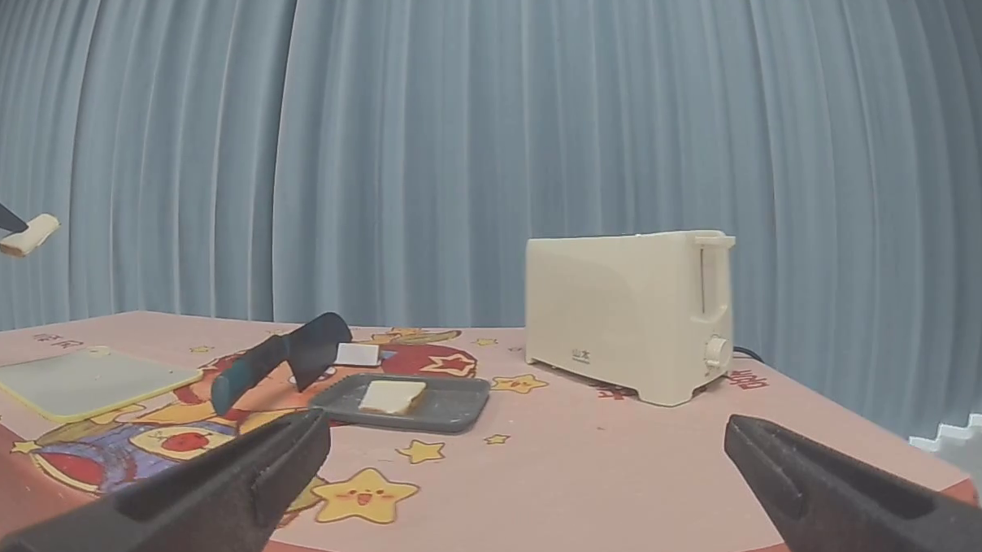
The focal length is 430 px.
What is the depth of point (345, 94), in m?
1.269
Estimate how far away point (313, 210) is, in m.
1.282
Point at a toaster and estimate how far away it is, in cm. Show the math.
Location: (628, 313)
Edge pixels: (630, 236), (630, 389)
Span in pixels = 389 - 236 = 153 px
True span ≈ 14.9 cm
Distance from the camera = focal length × true span / span in pixels = 430 × 14.9 / 153 = 41.9 cm
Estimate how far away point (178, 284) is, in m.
1.256
